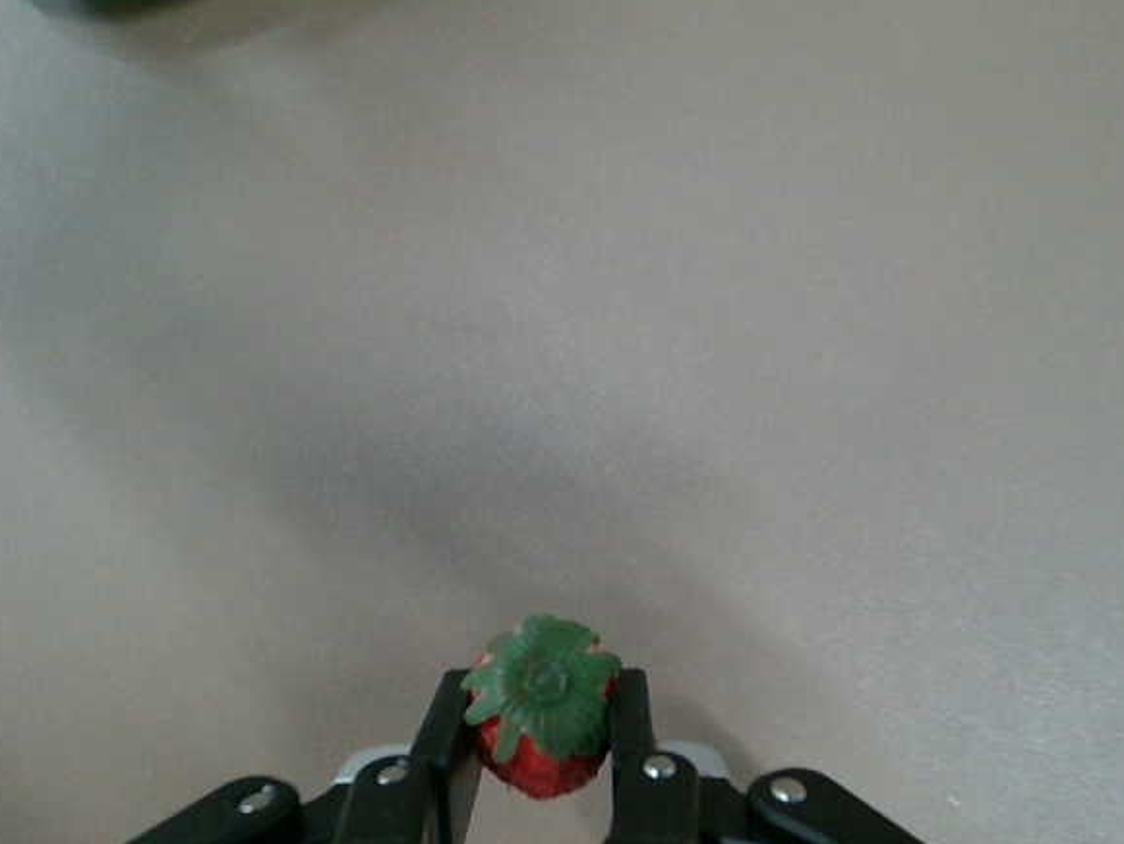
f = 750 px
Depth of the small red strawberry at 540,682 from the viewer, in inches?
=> 5.4 inches
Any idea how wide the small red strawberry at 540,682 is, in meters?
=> 0.028 meters
